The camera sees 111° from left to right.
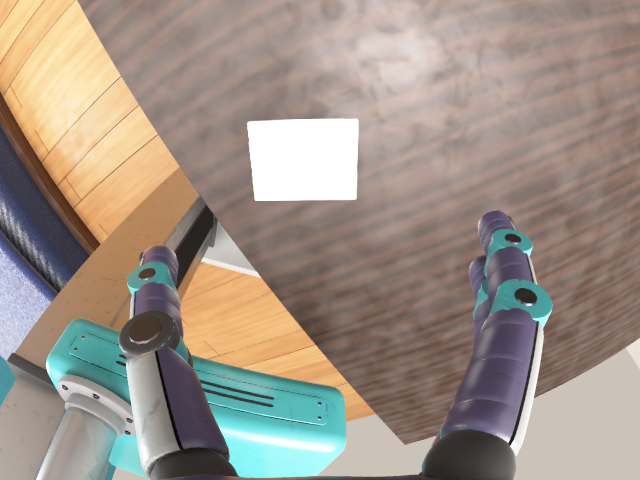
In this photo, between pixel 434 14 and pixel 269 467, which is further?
pixel 269 467

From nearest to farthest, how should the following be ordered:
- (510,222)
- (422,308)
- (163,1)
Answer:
1. (510,222)
2. (163,1)
3. (422,308)

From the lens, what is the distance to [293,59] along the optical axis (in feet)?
0.83

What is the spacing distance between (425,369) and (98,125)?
1.28 m

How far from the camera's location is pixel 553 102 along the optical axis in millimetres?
259

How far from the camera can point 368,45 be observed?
0.25m

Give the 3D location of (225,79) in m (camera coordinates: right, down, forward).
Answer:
(-0.084, -0.143, 0.262)

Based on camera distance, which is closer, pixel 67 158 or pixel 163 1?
pixel 163 1

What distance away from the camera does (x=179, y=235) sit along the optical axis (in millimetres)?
591

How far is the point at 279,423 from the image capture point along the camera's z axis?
0.26 meters

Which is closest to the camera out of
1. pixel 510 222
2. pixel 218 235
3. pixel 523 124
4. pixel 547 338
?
pixel 510 222

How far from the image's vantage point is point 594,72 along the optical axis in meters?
0.23

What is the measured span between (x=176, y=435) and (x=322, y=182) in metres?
0.28

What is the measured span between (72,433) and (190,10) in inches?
14.56

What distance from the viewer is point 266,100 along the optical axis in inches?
10.76

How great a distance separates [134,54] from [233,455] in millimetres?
394

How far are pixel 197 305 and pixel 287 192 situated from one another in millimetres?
1289

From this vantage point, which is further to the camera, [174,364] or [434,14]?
[434,14]

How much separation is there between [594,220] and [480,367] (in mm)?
433

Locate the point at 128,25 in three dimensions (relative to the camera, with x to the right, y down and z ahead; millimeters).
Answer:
(-180, -201, 227)

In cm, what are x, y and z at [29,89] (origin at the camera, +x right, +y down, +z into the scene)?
(-118.7, -61.5, 87.6)

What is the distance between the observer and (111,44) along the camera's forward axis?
0.23m

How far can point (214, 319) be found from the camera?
1.48 metres
